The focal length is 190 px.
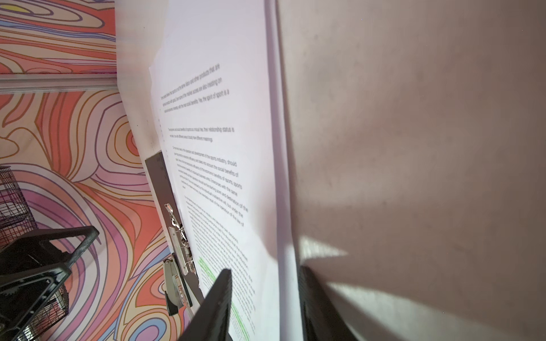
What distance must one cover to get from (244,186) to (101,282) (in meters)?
0.780

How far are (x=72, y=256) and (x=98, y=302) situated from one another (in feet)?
1.707

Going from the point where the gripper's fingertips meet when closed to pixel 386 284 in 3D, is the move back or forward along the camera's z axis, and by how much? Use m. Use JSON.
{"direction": "back", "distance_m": 0.033}

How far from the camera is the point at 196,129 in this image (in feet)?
0.488

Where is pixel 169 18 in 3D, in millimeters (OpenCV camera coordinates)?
(-67, -102, 138)

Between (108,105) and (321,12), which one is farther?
(108,105)

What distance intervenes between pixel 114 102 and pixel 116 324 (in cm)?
68.8

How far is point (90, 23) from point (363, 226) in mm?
565

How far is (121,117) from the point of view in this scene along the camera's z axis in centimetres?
63.5

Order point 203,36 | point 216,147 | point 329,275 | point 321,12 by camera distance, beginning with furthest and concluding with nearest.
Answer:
1. point 216,147
2. point 203,36
3. point 329,275
4. point 321,12

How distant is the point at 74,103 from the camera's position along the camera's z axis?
0.569 meters

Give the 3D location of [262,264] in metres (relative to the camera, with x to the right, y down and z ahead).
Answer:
(0.000, 0.056, 0.121)

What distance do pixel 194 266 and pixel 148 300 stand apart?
569mm

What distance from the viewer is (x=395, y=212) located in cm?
5.4

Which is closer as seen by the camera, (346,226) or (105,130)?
(346,226)

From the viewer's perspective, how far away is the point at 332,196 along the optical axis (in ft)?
0.227

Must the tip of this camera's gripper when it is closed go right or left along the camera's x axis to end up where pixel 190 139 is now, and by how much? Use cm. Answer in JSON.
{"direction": "left", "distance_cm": 6.2}

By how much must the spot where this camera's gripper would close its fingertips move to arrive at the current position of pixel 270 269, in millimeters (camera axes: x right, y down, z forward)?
(5, 5, 20)

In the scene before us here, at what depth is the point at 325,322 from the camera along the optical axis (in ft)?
0.202

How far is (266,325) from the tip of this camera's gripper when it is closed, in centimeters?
7.2

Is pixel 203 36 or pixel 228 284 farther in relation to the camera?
pixel 203 36

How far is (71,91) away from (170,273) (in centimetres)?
57.7

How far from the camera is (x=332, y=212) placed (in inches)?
2.80

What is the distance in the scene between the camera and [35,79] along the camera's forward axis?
0.504 m

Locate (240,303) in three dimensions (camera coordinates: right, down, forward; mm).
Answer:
(-21, 116, 176)

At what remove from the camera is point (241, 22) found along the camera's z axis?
0.266 feet

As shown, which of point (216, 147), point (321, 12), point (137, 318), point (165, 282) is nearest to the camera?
point (321, 12)
